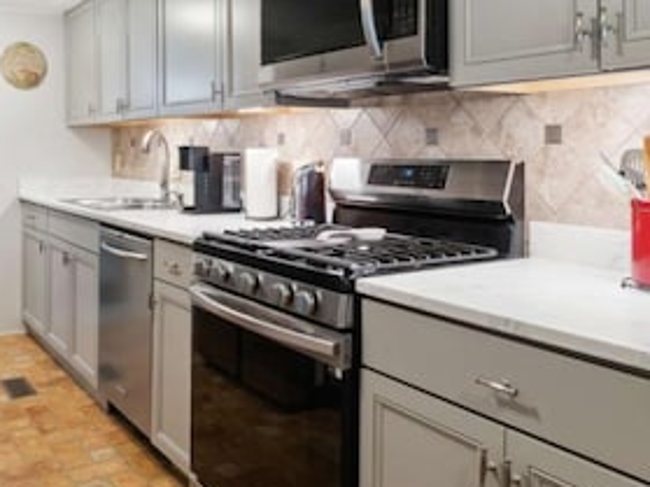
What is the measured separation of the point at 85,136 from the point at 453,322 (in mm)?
3822

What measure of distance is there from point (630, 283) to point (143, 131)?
133 inches

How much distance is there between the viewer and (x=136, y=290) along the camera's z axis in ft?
8.62

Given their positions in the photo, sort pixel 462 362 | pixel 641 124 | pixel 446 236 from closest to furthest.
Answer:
pixel 462 362, pixel 641 124, pixel 446 236

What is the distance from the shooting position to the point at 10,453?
266 cm

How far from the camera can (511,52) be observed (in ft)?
5.25

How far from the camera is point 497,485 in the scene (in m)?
1.35

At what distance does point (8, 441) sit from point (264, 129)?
5.66 feet

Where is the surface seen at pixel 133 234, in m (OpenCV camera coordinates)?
(-0.77, -0.04, 2.62)

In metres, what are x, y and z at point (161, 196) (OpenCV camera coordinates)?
(-0.98, -0.28, 3.92)

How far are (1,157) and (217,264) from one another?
294 cm

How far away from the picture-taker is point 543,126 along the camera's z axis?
1.91m

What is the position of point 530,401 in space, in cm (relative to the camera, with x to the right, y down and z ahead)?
(34, 27, 127)

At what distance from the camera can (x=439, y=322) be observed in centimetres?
142

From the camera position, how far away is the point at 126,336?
274 centimetres

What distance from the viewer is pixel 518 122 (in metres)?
1.98

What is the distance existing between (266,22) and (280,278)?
980 mm

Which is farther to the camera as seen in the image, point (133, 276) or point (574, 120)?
point (133, 276)

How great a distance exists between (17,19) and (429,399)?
157 inches

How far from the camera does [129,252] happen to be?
262 centimetres

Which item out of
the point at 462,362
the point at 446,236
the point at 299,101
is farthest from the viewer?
the point at 299,101

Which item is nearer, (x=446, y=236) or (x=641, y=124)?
(x=641, y=124)

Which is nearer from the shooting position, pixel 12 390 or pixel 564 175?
pixel 564 175
